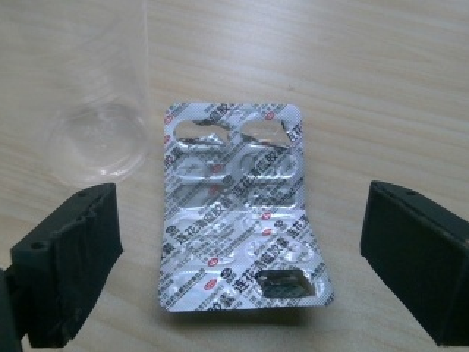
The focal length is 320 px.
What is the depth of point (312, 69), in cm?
17.9
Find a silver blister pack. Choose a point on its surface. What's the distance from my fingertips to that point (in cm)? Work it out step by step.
Where the fingertips would meet: at (237, 194), depth ≈ 11.2 cm
Silver blister pack: at (236, 210), depth ≈ 12.2 cm
Ahead = object depth − fingertip depth = 12.2 − 11.2 = 1.0 cm
Right of the fingertips ≈ 0.1 cm
Down from the fingertips ≈ 0.7 cm
Total distance = √(ahead² + right² + down²) = √(1.0² + 0.1² + 0.7²) = 1.2 cm
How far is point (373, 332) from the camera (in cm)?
11.5
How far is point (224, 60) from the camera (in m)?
0.180
